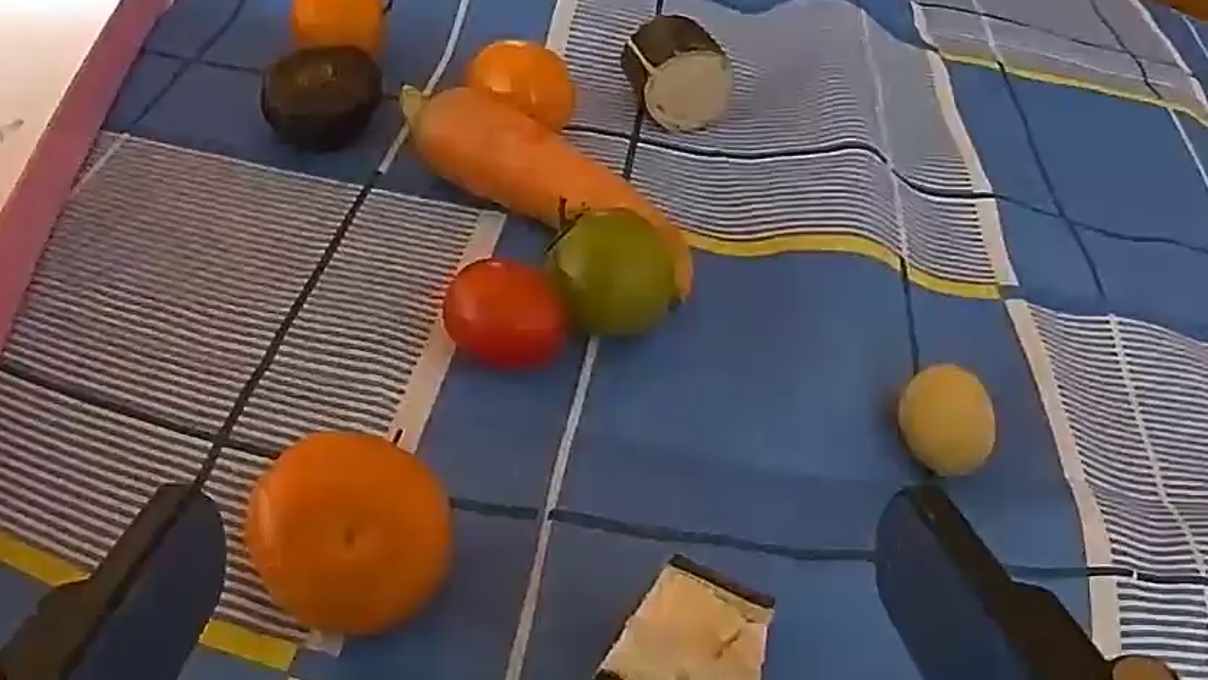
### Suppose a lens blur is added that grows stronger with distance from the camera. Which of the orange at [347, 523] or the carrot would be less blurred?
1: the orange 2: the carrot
1

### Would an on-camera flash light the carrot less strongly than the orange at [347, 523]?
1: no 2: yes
2

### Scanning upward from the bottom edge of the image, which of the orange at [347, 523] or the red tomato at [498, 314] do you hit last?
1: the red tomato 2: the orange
1

